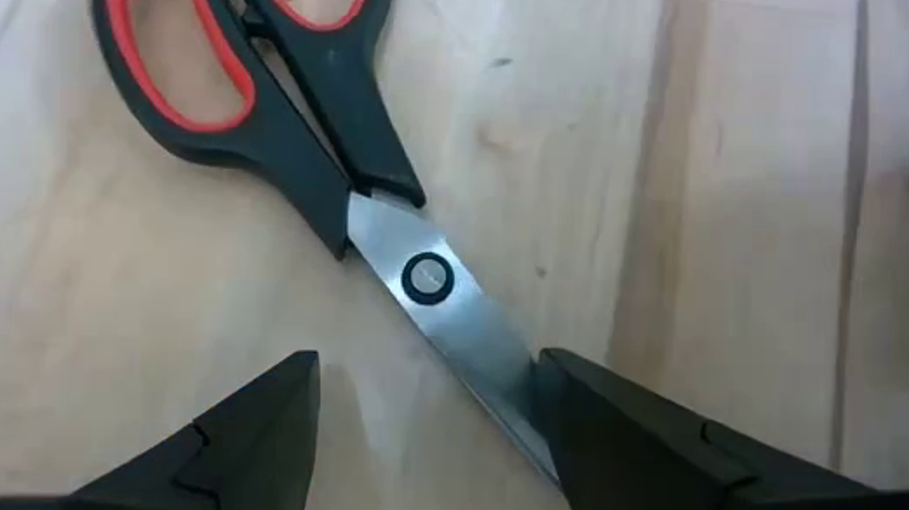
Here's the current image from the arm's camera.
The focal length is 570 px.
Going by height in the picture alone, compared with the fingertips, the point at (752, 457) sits lower.
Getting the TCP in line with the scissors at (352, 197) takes 2 cm left and 3 cm up.
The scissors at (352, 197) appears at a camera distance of 12 cm.
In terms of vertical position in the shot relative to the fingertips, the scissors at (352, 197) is further up.
